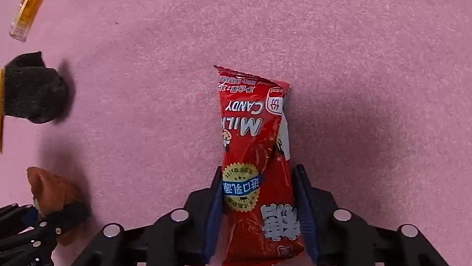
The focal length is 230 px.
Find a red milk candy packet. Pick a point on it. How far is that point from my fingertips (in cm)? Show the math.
Where the fingertips would meet: pixel (261, 178), depth: about 12.9 cm
Red milk candy packet: pixel (256, 170), depth: about 10.2 cm
Ahead = object depth - fingertip depth = 10.2 - 12.9 = -2.7 cm
Right of the fingertips: about -0.2 cm
Down from the fingertips: about -1.2 cm
Distance = sqrt(ahead^2 + right^2 + down^2) = sqrt((-2.7)^2 + (-0.2)^2 + (-1.2)^2) = 3.0 cm
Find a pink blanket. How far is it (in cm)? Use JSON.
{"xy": [372, 32], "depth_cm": 11.5}
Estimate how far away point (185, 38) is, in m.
0.130
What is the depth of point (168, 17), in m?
0.132
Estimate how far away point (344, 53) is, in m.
0.117
